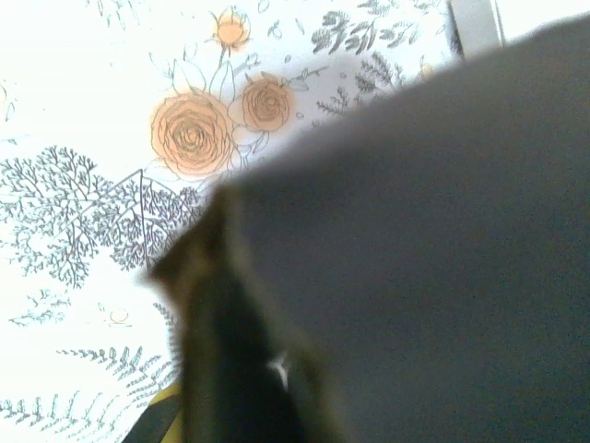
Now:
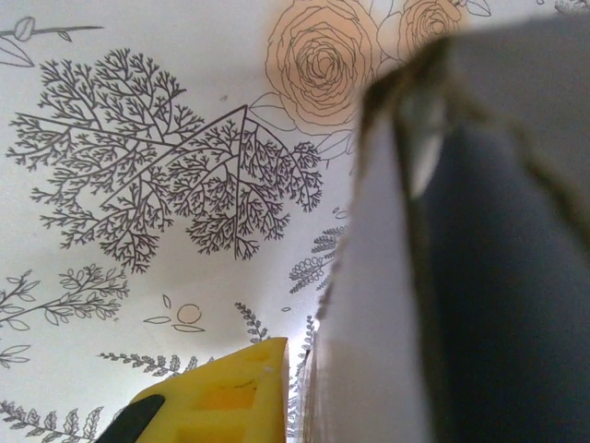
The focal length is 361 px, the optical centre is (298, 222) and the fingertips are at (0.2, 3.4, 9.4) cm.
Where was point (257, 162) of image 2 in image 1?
[155, 205]
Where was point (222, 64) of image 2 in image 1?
[121, 145]
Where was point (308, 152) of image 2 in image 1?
[190, 193]
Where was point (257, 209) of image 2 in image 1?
[159, 235]
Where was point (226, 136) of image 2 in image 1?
[130, 190]
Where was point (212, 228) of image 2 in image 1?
[128, 252]
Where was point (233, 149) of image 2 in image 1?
[136, 197]
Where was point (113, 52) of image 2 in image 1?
[46, 148]
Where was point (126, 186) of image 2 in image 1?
[63, 231]
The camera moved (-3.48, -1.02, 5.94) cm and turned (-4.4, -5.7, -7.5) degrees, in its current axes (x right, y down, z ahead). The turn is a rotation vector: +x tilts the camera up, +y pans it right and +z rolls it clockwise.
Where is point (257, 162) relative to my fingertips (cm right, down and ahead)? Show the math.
In image 1: (155, 205)
Lens distortion: small
Corrected for the turn = (155, 205) rotated by (4.4, 5.7, 7.5) degrees = (199, 162)
Parallax in x = 199 - 257 = -58 px
Pixels from centre = 199 - 298 = -99 px
Depth = (focal length * move right - pixels from centre * move ahead) / parallax = (361 * (-3.48) - (-99) * 5.94) / (-58) = (-1256.28 - (-588.06)) / (-58) = -668.22 / (-58) = 11.5 cm
Right of the camera = (x - centre x) * depth / focal length = (257 - 298) * 11.5 / 361 = -1.3 cm
Down from the camera = (y - centre y) * depth / focal length = (162 - 222) * 11.5 / 361 = -1.9 cm
Offset = (right, down, depth) - fingertips = (-1.3, -1.9, 11.5) - (0.2, 3.4, 9.4) = (-1.5, -5.3, 2.1) cm
Between the fingers? no
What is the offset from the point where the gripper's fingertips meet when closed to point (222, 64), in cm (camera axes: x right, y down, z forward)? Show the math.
In image 1: (121, 145)
Lens distortion: small
Corrected for the turn = (121, 145) rotated by (4.4, 5.7, 7.5) degrees = (173, 99)
Parallax in x = 173 - 222 = -49 px
Pixels from centre = 173 - 298 = -125 px
Depth = (focal length * move right - pixels from centre * move ahead) / parallax = (361 * (-3.48) - (-125) * 5.94) / (-49) = (-1256.28 - (-742.5)) / (-49) = -513.78 / (-49) = 10.5 cm
Right of the camera = (x - centre x) * depth / focal length = (222 - 298) * 10.5 / 361 = -2.2 cm
Down from the camera = (y - centre y) * depth / focal length = (64 - 222) * 10.5 / 361 = -4.6 cm
Offset = (right, down, depth) - fingertips = (-2.2, -4.6, 10.5) - (0.2, 3.4, 9.4) = (-2.4, -8.0, 1.1) cm
Between the fingers? no
